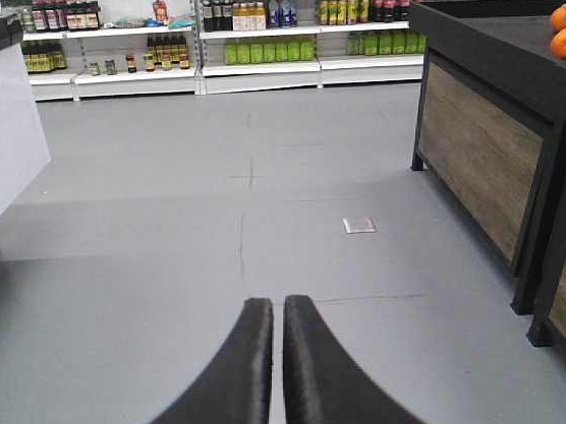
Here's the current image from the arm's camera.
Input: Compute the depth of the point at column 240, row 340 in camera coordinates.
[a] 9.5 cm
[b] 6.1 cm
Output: a
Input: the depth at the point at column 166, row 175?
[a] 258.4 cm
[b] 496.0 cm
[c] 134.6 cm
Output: a
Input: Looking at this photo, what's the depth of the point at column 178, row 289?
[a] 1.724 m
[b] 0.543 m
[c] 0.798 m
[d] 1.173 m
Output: a
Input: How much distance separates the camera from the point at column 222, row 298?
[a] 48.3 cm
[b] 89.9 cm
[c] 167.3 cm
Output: c
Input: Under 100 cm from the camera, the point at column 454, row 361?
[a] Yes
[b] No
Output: b
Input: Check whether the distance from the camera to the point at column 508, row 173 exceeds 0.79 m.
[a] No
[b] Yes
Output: b
